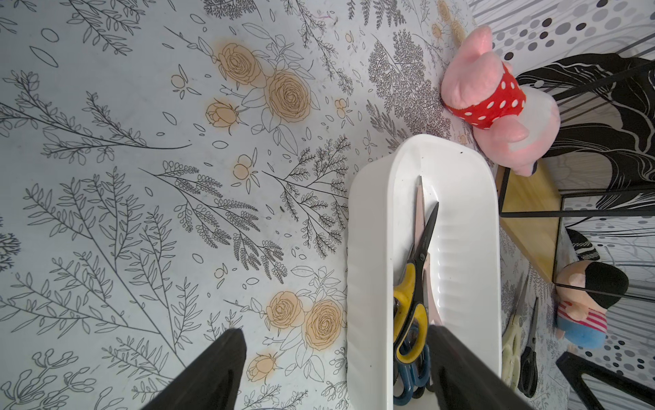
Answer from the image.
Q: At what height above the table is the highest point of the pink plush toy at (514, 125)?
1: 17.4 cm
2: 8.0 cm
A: 2
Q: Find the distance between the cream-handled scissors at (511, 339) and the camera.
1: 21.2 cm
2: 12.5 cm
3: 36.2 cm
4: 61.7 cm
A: 3
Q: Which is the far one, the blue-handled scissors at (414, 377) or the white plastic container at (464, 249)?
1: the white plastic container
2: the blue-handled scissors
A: 1
